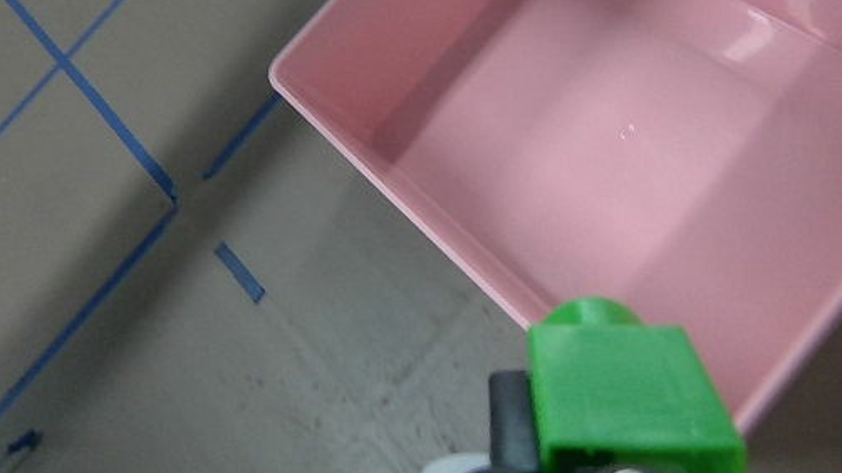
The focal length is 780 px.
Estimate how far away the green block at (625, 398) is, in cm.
13.0
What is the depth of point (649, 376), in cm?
13.9
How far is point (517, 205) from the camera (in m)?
0.482
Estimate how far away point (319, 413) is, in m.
0.475
